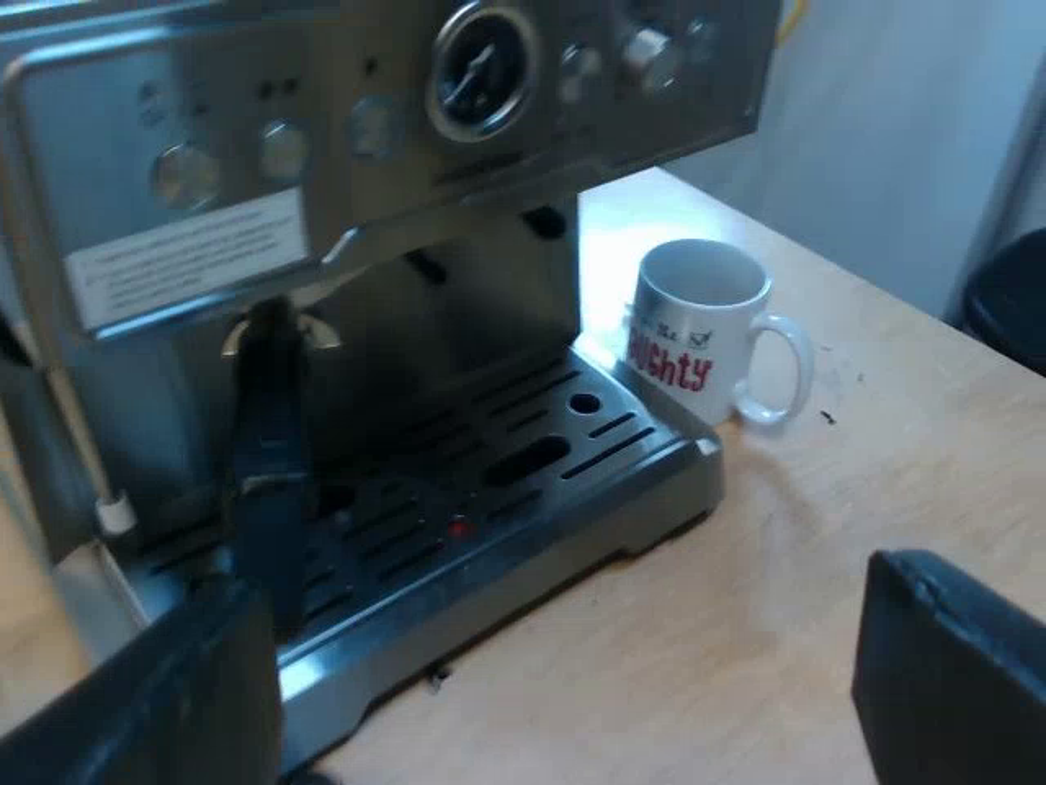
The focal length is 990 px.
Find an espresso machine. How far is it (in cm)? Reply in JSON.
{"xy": [296, 375], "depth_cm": 33.9}
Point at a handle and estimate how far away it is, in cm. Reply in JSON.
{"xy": [768, 322], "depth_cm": 58.3}
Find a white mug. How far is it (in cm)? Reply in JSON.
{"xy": [710, 314], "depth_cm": 57.0}
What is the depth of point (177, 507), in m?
0.47
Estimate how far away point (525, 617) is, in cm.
50.8
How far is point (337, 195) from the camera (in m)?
0.31
